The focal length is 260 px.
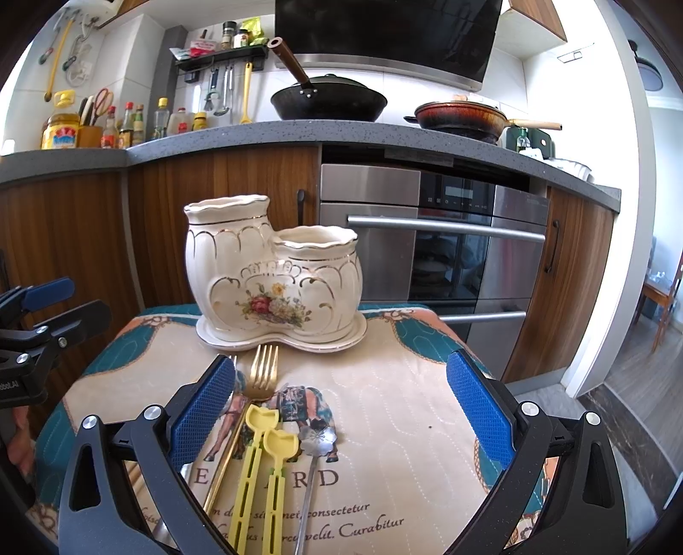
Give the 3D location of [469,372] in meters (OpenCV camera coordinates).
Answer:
(0.049, 0.035, 0.089)

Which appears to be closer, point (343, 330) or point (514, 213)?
point (343, 330)

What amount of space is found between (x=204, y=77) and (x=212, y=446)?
1301 mm

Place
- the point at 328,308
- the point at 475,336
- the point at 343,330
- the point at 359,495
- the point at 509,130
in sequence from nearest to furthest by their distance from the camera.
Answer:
the point at 359,495 → the point at 328,308 → the point at 343,330 → the point at 475,336 → the point at 509,130

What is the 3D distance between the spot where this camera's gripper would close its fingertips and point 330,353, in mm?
140

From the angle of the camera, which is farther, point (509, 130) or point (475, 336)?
point (509, 130)

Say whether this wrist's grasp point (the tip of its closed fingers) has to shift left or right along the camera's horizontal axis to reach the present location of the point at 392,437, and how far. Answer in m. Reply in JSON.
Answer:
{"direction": "right", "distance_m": 0.036}

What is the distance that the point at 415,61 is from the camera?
0.77m

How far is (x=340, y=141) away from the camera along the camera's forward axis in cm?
43.3

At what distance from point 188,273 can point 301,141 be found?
0.33m

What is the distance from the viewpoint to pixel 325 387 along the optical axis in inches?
8.60

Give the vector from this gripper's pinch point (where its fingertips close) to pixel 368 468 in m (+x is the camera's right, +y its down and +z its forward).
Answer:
(0.016, 0.087, 0.012)

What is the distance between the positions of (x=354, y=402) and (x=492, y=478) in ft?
0.42

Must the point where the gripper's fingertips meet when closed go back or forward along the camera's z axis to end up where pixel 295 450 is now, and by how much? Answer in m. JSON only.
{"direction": "forward", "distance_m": 0.024}

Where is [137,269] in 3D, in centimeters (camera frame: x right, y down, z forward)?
(-51.8, -3.1, 51.6)

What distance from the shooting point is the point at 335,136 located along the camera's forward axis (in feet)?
1.41

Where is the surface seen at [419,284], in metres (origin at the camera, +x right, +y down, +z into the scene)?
(0.176, 0.005, 0.583)

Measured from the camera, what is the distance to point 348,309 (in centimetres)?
24.1

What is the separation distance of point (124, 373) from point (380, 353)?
27.8 cm

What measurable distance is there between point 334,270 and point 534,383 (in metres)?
1.01

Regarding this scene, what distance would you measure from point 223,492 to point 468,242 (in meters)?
0.61

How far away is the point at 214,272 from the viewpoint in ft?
0.68

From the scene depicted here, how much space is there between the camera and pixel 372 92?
59.2 centimetres

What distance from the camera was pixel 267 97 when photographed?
2.827 ft

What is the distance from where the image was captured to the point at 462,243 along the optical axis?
21.60 inches

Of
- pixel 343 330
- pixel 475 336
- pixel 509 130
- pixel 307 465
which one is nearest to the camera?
pixel 307 465

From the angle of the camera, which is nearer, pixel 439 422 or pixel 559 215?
pixel 439 422
